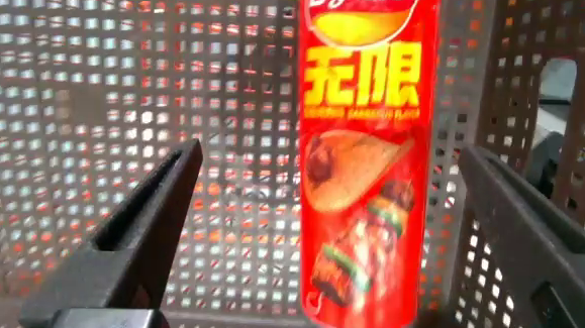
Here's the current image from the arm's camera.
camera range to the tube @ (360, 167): 0.144 m
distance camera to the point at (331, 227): 0.153 m
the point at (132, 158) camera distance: 0.223 m
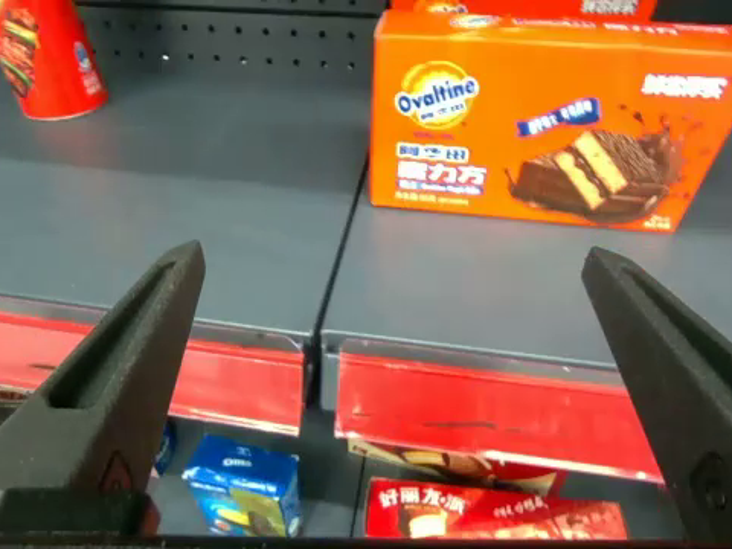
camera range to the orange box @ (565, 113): 0.261 m
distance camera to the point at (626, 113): 0.257 m
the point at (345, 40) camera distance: 0.428 m
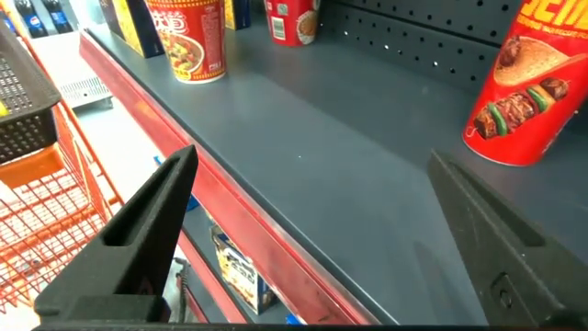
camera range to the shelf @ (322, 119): 0.329 m
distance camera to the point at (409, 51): 0.407 m
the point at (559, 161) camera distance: 0.286 m
